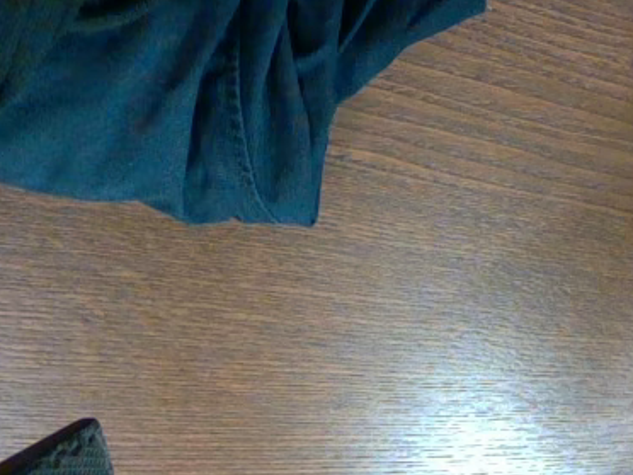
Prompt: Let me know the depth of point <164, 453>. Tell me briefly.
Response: In this image, the depth of point <164, 453> is roughly 7.9 inches.

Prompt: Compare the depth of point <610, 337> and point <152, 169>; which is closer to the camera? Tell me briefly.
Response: Of point <610, 337> and point <152, 169>, nearest the camera position is point <152, 169>.

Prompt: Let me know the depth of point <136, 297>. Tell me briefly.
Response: From where the picture was taken, point <136, 297> is about 7.2 inches away.

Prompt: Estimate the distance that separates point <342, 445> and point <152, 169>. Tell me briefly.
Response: Straight-line distance, point <342, 445> to point <152, 169>: 5.1 inches.

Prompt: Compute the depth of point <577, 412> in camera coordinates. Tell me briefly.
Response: From the viewpoint of this photo, point <577, 412> is 8.8 inches away.

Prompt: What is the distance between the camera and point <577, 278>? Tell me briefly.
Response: Seen from the camera, point <577, 278> lies at a depth of 8.1 inches.

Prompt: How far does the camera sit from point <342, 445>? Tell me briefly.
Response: From where the picture was taken, point <342, 445> is about 8.3 inches away.

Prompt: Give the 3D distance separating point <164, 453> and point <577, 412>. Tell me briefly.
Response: A string stretched from point <164, 453> to point <577, 412> would measure 6.6 inches.

